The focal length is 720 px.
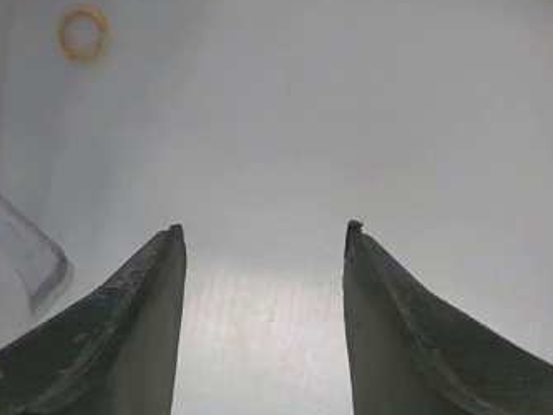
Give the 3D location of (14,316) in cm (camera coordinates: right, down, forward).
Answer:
(-6.3, 2.6, 17.4)

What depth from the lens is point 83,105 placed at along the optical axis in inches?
11.69

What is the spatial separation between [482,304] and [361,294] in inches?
6.52

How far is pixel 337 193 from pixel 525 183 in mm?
68

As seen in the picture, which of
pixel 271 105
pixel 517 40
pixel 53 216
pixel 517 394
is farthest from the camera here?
pixel 53 216

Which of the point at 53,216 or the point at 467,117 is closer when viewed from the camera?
the point at 467,117

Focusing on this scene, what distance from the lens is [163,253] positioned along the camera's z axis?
12.6 centimetres

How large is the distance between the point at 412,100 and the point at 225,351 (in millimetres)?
129

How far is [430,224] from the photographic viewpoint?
0.881 feet

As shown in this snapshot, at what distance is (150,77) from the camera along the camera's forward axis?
28.6cm

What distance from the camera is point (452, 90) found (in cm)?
25.6

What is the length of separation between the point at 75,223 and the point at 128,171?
0.036 meters

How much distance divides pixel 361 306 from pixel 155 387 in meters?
0.035

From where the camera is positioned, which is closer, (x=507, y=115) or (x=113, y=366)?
(x=113, y=366)

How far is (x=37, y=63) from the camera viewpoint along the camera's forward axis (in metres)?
0.299

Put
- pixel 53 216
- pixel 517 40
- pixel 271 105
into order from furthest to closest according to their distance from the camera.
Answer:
pixel 53 216, pixel 271 105, pixel 517 40

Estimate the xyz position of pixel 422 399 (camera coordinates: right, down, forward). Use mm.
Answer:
(15, 20, 75)

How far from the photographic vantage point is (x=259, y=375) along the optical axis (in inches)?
11.87

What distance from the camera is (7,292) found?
0.567ft

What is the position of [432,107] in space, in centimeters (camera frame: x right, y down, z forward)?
(5.7, -3.7, 25.9)

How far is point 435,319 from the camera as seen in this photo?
0.317 ft

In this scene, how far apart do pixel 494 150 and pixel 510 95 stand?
20 millimetres

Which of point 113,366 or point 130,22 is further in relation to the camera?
point 130,22
